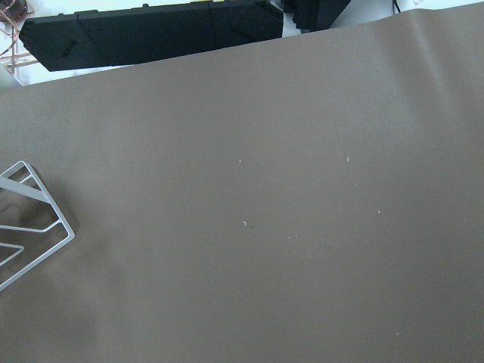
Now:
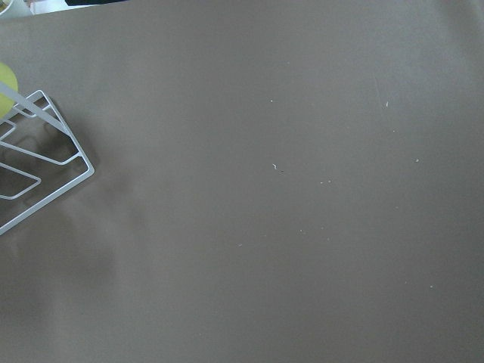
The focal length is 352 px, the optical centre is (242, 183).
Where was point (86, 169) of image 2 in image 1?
[67, 234]
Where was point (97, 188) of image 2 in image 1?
[78, 252]
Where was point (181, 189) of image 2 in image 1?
[157, 249]
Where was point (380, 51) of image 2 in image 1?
[339, 108]
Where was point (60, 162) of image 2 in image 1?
[41, 230]
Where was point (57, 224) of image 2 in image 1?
[40, 289]
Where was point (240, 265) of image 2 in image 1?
[215, 321]
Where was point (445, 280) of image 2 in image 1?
[410, 327]
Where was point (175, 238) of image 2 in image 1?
[153, 298]
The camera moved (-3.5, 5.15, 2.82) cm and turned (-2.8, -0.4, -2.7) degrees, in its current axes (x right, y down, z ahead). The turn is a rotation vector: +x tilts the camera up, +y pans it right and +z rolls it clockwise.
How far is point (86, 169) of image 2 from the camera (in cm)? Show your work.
Match in image 1: (67, 234)
Lens distortion: small
Corrected for the turn = (67, 234) rotated by (2.8, 0.4, 2.7) degrees = (69, 208)
Disparity in y = 208 - 169 = 39 px
Pixels from centre = 208 - 183 = 25 px
Depth = (focal length * move down - pixels from centre * move ahead) / disparity = (352 * 5.15 - 25 * 2.82) / 39 = (1812.8 - 70.5) / 39 = 1742.3 / 39 = 44.7 cm
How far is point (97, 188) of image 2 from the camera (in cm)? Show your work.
Match in image 1: (78, 252)
Lens distortion: small
Corrected for the turn = (78, 252) rotated by (2.8, 0.4, 2.7) degrees = (80, 226)
Disparity in y = 226 - 188 = 38 px
Pixels from centre = 226 - 183 = 43 px
Depth = (focal length * move down - pixels from centre * move ahead) / disparity = (352 * 5.15 - 43 * 2.82) / 38 = (1812.8 - 121.26) / 38 = 1691.54 / 38 = 44.5 cm
